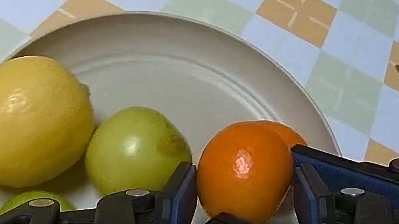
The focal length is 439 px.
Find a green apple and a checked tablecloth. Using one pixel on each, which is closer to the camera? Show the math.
Green apple: pixel (135, 152), depth ≈ 17.5 cm
Checked tablecloth: pixel (300, 8), depth ≈ 34.2 cm
Depths: 17.5 < 34.2
Closer to the camera: green apple
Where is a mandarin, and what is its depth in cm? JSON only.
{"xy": [245, 169], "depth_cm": 14.7}
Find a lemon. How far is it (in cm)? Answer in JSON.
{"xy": [25, 119], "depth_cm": 16.2}
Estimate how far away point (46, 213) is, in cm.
9.1
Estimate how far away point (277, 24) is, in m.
0.322
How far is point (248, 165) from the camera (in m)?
0.147
